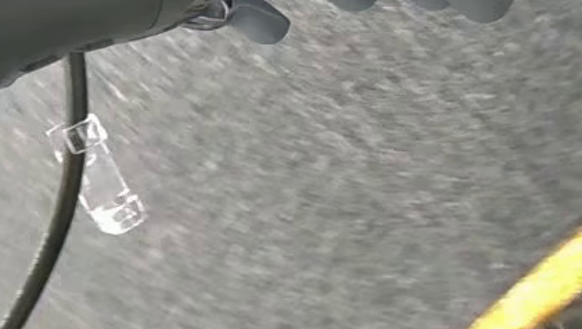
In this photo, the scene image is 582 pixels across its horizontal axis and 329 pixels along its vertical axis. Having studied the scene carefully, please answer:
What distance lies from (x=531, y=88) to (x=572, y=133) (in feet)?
0.175

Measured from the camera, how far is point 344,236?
0.620 metres

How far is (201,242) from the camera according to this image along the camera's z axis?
0.725 metres

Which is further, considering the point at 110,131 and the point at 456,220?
the point at 110,131

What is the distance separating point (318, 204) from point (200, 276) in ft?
0.618

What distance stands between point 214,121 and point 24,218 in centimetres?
38.1

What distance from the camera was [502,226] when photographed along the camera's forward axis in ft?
1.735

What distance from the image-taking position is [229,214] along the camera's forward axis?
27.58 inches

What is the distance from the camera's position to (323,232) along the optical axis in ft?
2.075

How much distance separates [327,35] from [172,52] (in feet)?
0.707

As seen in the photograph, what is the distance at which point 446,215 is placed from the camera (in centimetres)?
55.7

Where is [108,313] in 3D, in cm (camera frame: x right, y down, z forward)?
(-23.7, 19.4, 81.9)

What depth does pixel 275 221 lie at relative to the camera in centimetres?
66.6

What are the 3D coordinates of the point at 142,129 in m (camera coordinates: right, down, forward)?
(-0.183, -0.044, 0.770)

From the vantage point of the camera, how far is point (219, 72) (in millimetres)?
697

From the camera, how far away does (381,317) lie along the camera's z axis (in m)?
0.600

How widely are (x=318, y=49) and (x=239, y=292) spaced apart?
28.9cm

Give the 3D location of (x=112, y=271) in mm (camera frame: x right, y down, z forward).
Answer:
(-229, 138, 811)

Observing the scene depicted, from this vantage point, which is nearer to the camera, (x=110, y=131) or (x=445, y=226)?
(x=445, y=226)

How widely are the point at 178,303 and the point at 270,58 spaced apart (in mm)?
319
